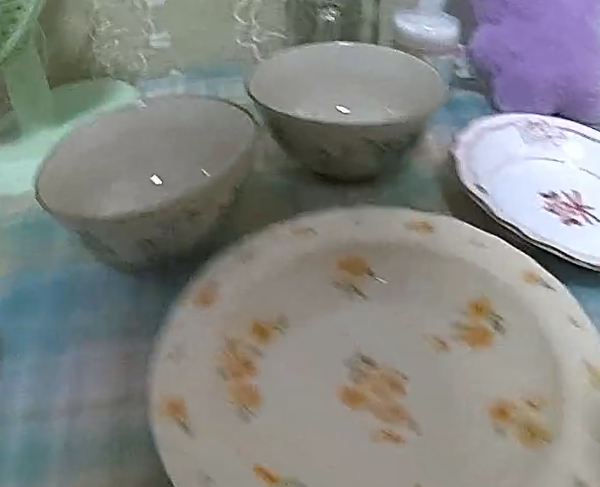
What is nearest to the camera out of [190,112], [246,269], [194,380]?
[194,380]

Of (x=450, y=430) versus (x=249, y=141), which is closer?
(x=450, y=430)

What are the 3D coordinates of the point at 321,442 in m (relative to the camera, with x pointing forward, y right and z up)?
(0.225, 0.009, -0.085)

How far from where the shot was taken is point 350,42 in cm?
41.6

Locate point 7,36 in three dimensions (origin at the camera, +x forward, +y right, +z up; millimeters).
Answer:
(311, -188, 153)

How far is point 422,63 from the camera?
0.369 meters

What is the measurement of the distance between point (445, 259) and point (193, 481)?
16.8cm

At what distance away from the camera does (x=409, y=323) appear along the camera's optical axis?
0.890ft

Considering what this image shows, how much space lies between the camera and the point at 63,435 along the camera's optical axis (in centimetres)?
23.8

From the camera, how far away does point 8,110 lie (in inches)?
19.27

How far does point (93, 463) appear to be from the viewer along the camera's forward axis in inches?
8.92

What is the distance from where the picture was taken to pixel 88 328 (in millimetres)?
290

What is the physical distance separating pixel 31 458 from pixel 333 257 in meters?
0.183

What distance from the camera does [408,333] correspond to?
26.7 centimetres

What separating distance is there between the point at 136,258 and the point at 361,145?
0.466 ft

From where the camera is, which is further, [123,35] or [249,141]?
[123,35]

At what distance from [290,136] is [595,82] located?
29.6 cm

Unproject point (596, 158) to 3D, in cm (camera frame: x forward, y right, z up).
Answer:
(38.1, 22.4, 8.1)

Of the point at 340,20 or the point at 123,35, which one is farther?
the point at 123,35

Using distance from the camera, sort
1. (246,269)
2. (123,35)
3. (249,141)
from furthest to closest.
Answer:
(123,35), (249,141), (246,269)

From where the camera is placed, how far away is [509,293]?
0.850 ft

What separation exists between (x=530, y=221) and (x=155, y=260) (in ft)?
0.761

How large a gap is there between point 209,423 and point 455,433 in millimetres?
108
